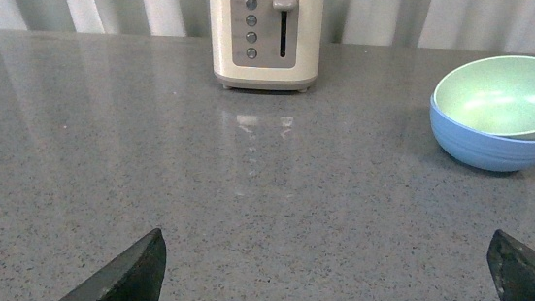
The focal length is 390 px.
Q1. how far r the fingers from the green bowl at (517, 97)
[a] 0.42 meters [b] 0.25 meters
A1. [a] 0.42 meters

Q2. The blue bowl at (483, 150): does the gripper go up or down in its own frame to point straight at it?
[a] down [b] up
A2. [a] down

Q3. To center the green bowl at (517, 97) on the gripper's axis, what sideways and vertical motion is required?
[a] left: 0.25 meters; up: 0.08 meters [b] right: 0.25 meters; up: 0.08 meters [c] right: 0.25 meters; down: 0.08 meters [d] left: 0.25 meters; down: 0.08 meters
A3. [c] right: 0.25 meters; down: 0.08 meters

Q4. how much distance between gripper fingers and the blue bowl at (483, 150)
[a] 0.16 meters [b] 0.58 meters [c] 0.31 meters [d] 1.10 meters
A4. [c] 0.31 meters

